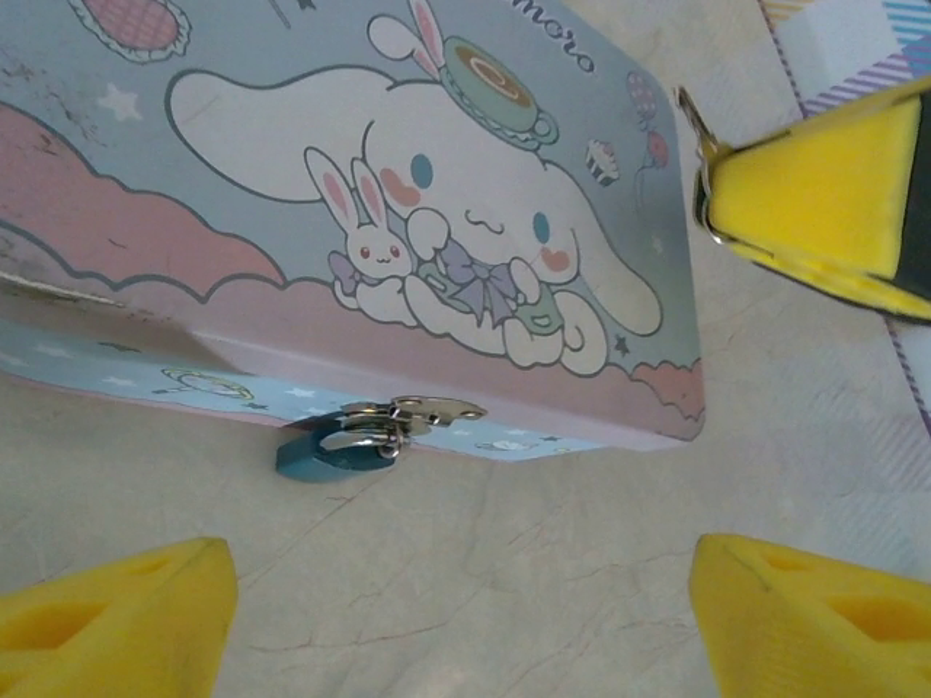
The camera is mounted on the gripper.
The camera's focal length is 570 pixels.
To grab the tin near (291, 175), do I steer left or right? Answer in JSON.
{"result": "left"}
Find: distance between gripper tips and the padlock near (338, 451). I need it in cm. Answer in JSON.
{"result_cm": 5.6}
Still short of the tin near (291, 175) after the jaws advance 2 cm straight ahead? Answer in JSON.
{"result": true}
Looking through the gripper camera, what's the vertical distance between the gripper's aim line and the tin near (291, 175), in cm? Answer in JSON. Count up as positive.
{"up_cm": 5.6}
